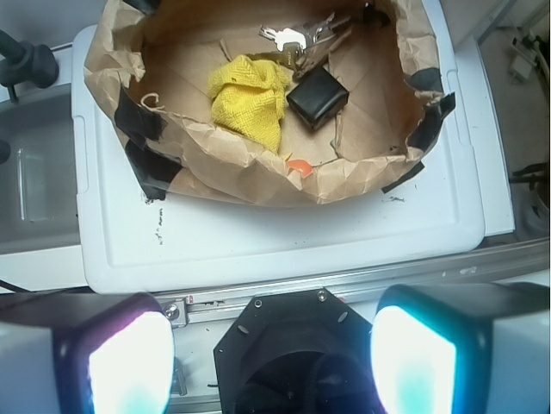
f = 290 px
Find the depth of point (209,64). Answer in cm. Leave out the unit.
28.2

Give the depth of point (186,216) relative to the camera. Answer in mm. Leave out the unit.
281

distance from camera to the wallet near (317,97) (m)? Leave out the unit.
0.257

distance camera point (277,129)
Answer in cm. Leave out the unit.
25.4

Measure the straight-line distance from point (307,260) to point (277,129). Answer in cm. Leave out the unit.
12.6

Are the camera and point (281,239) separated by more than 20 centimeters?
Yes.

